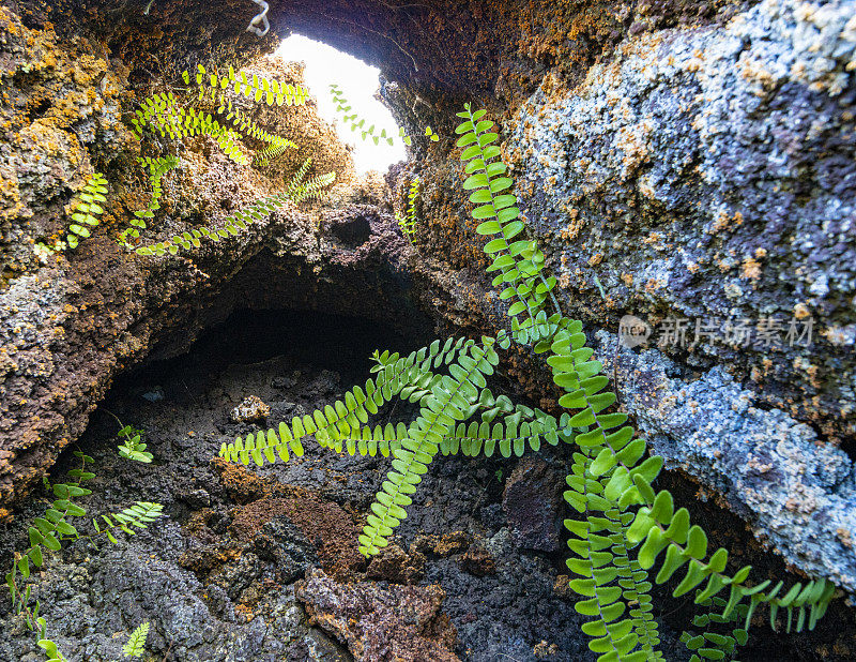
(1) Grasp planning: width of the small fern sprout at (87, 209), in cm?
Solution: About 3.6 cm.
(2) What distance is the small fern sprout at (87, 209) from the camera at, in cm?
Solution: About 75.0 cm.
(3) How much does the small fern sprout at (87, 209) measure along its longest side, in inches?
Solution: About 3.9 in.
